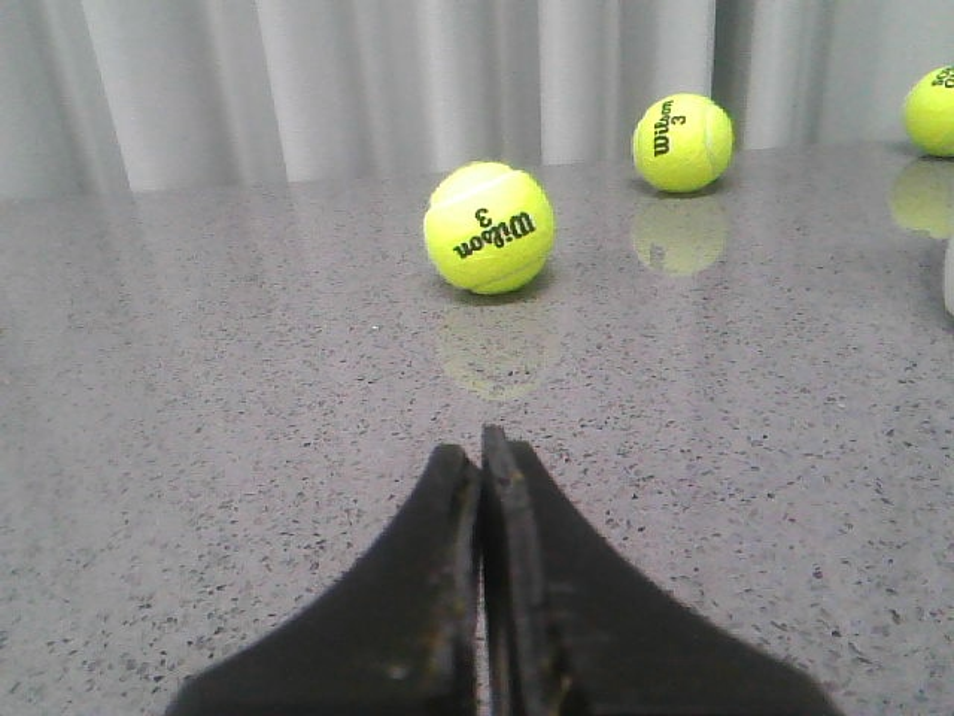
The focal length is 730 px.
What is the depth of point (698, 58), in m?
0.619
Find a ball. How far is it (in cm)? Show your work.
Location: (488, 227)
Edge pixels: (424, 228), (555, 228)
Size in pixels = 555 − 424 = 131 px
Actual size ≈ 6.7 cm
Distance from the camera = focal length × actual size ÷ size in pixels = 730 × 6.7 ÷ 131 = 37.3 cm
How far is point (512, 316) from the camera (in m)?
0.365
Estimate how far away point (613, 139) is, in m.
0.659
